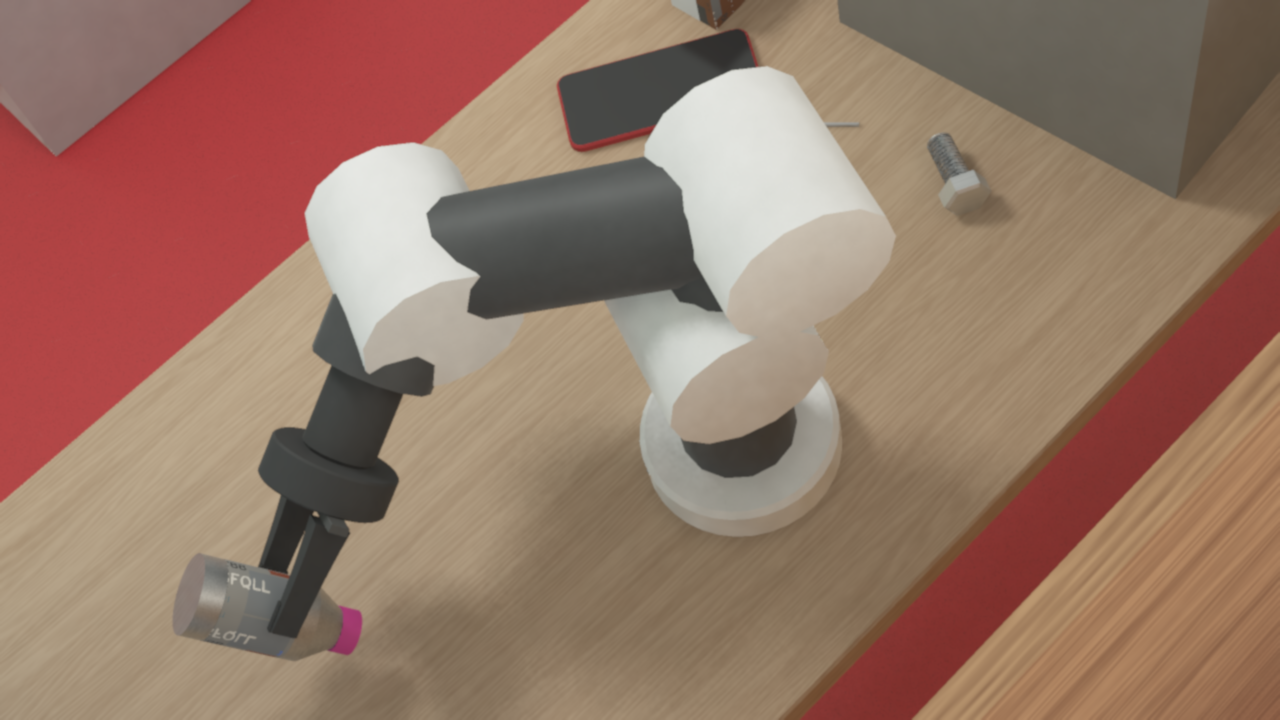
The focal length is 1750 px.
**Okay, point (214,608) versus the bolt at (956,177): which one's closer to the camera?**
Checking point (214,608) against the bolt at (956,177), the one with less depth is point (214,608).

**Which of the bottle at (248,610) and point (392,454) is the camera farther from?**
Comparing the bottle at (248,610) with point (392,454), the object at greater depth is point (392,454).

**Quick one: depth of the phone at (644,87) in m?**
The phone at (644,87) appears at a camera distance of 1.36 metres.

